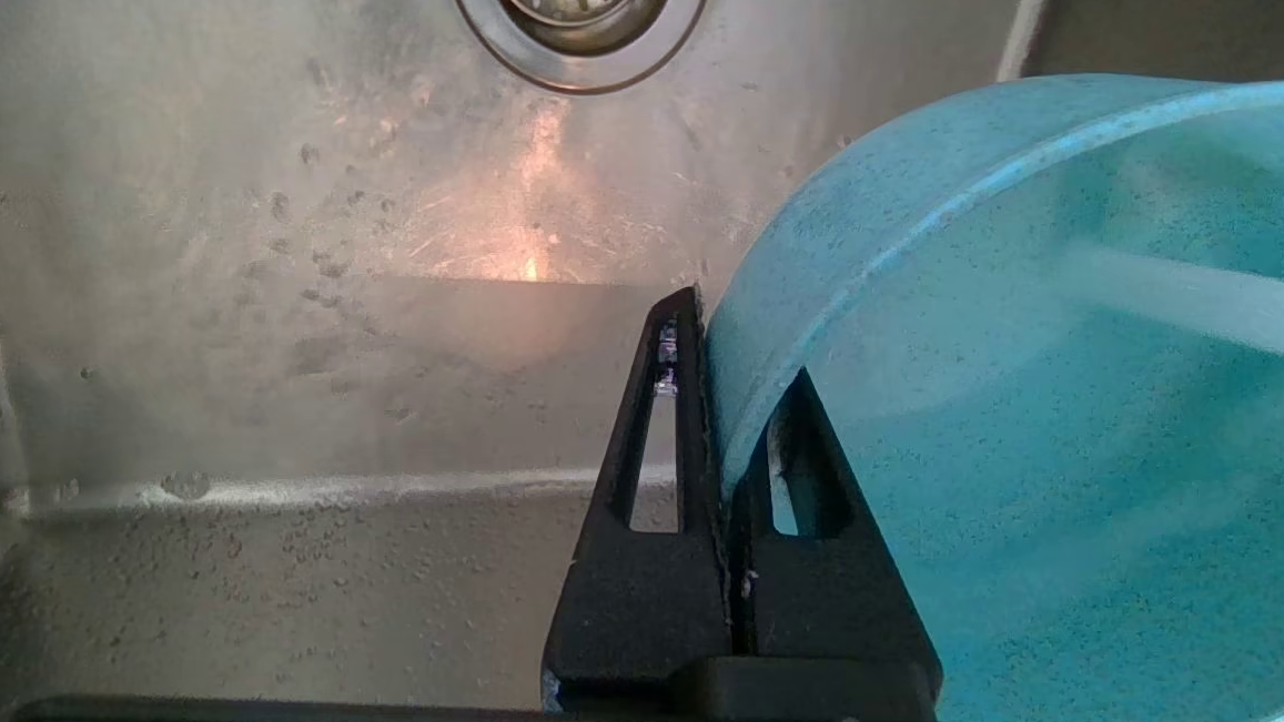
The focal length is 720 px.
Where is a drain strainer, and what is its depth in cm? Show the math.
Pixel: (580, 7)
Opposite edges: (465, 15), (698, 15)
Size in the image = 698 - 465 = 233 px
Actual size ~ 10.2 cm
Depth = focal length * actual size / size in the image = 720 * 10.2 / 233 = 31.5 cm
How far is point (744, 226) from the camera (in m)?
0.38
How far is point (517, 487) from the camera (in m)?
0.38
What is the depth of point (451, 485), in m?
0.37
